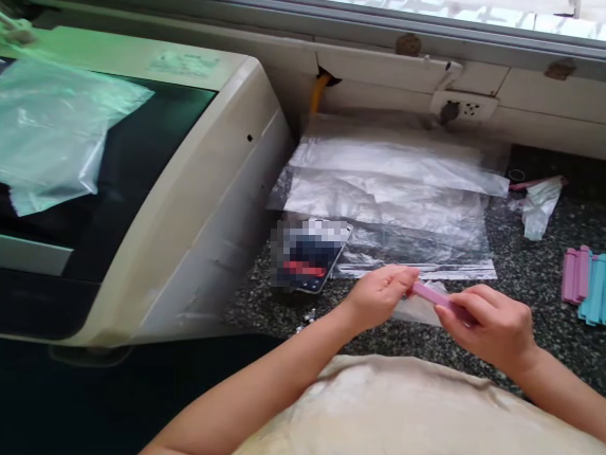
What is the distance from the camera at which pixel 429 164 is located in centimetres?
56.5

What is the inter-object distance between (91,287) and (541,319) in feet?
2.04

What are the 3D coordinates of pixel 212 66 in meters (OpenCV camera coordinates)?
(-0.128, -0.315, 0.523)

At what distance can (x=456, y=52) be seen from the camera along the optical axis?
476 millimetres

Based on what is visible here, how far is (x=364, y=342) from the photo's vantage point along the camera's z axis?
0.50 metres

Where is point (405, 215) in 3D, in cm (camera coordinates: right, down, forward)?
(17.8, -2.8, 55.8)

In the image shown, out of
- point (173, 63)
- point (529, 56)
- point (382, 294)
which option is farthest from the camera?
point (173, 63)

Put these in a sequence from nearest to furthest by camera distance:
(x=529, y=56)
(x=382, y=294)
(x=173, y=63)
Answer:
(x=382, y=294) < (x=529, y=56) < (x=173, y=63)

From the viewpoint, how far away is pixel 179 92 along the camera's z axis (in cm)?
50.3

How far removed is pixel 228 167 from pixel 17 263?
29.7cm

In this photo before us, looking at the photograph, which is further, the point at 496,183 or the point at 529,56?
the point at 496,183

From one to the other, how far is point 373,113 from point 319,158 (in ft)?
0.63

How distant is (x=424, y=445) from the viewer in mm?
188

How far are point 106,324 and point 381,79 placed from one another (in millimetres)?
640

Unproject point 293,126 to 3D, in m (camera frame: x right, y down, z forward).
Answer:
(-0.017, -0.280, 0.712)

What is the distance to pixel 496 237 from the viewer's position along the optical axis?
1.760 feet

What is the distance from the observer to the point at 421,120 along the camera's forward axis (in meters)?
0.63

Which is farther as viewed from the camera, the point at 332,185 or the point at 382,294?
the point at 332,185

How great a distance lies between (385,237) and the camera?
1.847 ft

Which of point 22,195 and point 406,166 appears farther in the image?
point 406,166

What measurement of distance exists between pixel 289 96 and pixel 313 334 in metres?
0.60

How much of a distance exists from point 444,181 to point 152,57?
51.5 centimetres

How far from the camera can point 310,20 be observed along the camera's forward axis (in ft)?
1.80
